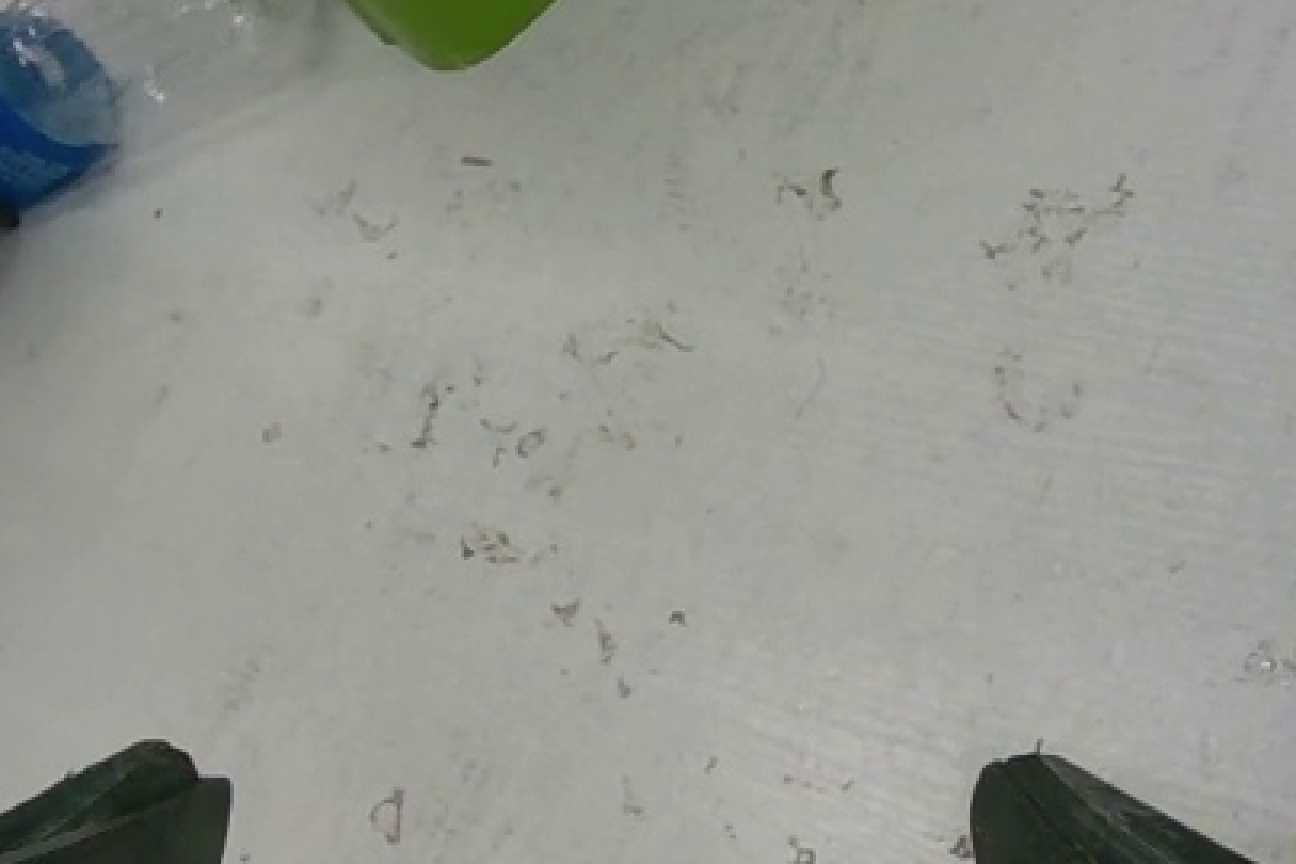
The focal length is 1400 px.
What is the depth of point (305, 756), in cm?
39.4
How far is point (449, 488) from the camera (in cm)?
40.5
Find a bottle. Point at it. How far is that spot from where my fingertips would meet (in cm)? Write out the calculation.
Where the fingertips would meet: at (592, 776), depth ≈ 14.9 cm
Bottle: at (174, 17), depth ≈ 55.5 cm
Ahead = object depth - fingertip depth = 55.5 - 14.9 = 40.6 cm
Right of the fingertips ≈ -17.6 cm
Down from the fingertips ≈ -25.5 cm
Straight-line distance = √(ahead² + right² + down²) = √(40.6² + (-17.6)² + (-25.5)²) = 51.1 cm
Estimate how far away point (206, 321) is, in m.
0.480
